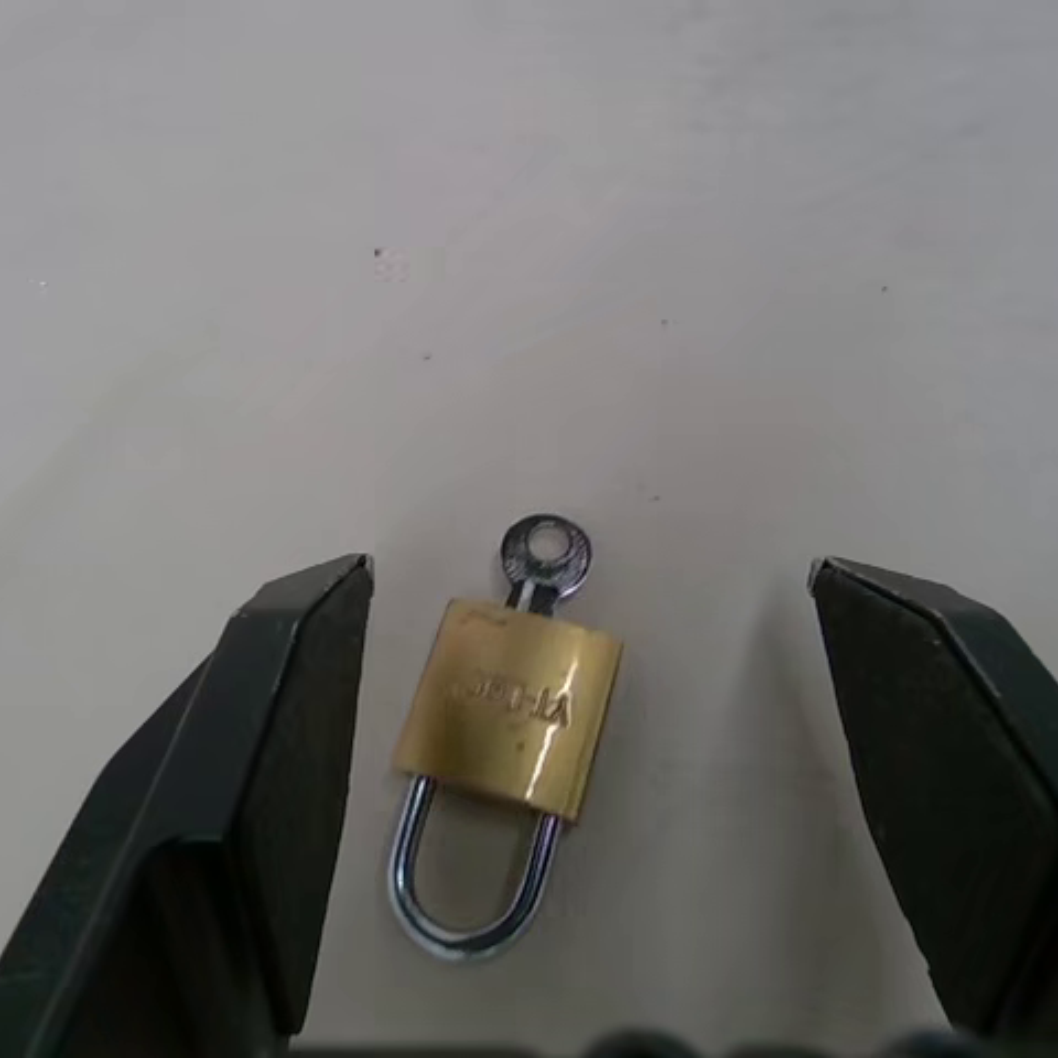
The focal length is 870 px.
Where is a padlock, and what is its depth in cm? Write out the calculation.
Pixel: (503, 726)
Endpoints: (428, 948), (577, 528)
Apparent size = √((577 − 428)² + (948 − 528)²) = 446 px
Actual size ≈ 5.4 cm
Distance = focal length × actual size / apparent size = 870 × 5.4 / 446 = 10.5 cm
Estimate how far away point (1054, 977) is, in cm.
6.4
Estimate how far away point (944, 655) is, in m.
0.073
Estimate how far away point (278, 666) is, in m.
0.073
